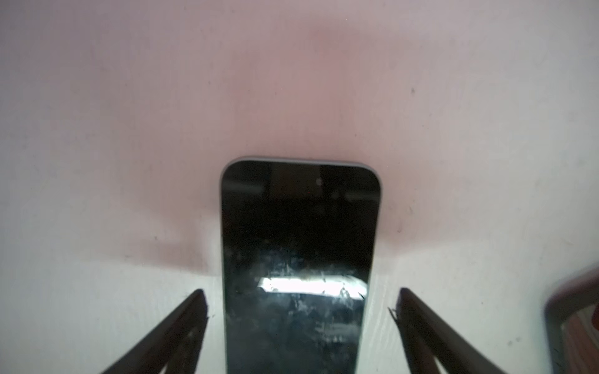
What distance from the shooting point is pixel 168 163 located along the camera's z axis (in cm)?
9.3

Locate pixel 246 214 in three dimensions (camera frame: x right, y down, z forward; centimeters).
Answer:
(-2.5, 1.3, 9.6)

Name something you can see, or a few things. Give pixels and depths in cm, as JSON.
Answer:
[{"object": "phone", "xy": [301, 227], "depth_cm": 9.9}]

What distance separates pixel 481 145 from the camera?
100 mm

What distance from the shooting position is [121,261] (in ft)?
0.33

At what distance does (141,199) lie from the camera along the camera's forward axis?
96mm

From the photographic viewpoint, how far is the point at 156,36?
0.268 feet

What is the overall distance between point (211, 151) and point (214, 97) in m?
0.02

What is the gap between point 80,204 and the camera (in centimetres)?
9.4

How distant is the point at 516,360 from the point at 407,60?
185 mm

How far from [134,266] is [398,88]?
147 mm

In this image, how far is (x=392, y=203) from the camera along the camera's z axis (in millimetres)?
105

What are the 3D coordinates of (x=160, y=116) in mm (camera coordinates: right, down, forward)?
(-59, -27, 88)

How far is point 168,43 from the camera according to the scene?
83 mm

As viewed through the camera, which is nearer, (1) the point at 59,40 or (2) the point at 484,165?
(1) the point at 59,40

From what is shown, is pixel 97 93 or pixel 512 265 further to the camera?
pixel 512 265

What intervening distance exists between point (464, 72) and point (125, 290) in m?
0.19
